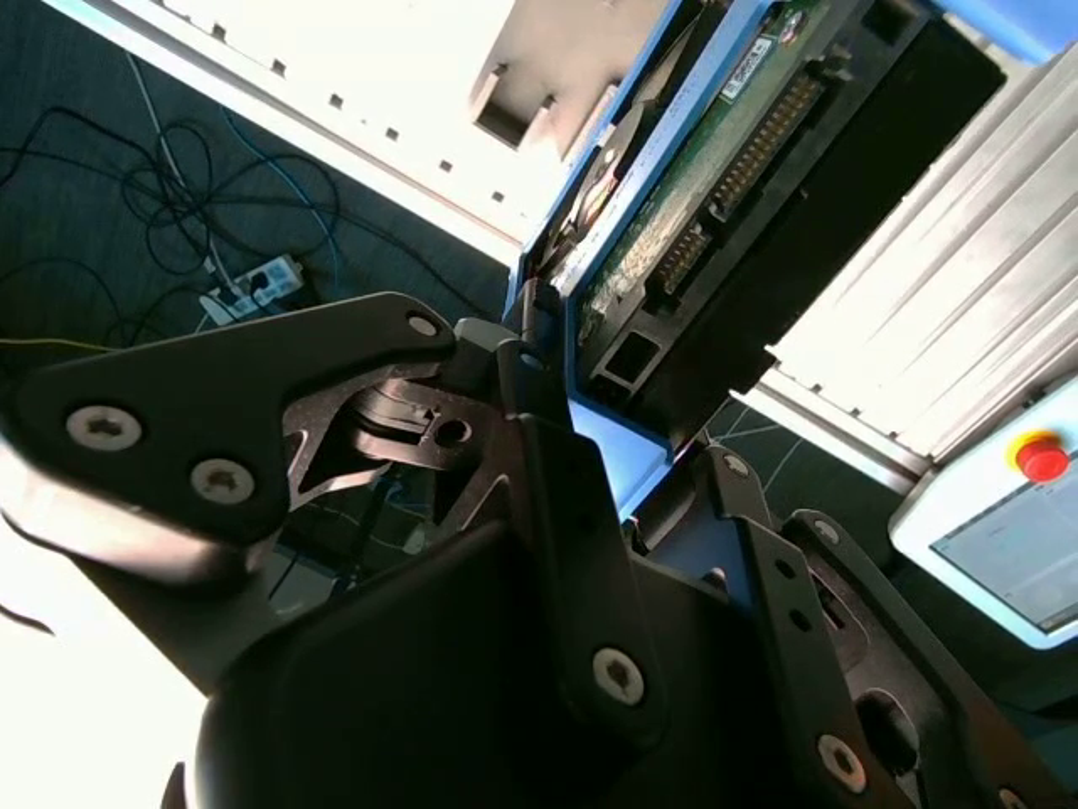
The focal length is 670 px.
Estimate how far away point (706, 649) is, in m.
0.086
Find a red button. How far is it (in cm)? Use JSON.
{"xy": [1041, 459], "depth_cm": 46.4}
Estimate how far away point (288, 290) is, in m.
1.350
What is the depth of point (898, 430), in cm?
52.3
